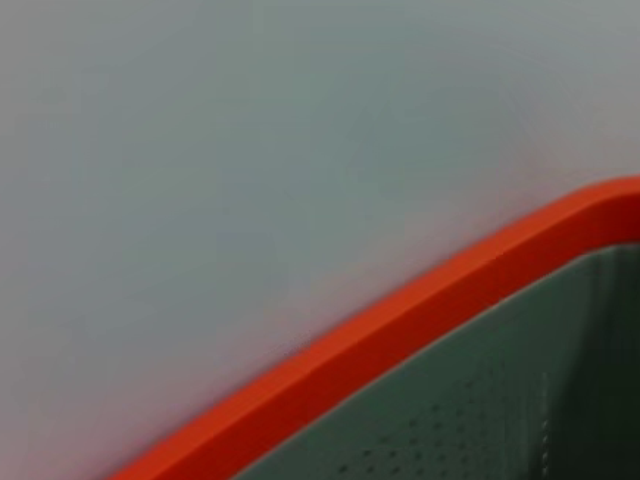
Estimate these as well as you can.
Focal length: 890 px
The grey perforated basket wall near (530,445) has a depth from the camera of 37cm.
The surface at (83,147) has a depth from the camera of 20cm.
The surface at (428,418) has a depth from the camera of 31cm.
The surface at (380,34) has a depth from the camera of 23cm.
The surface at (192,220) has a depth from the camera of 23cm.
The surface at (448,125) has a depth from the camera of 27cm.
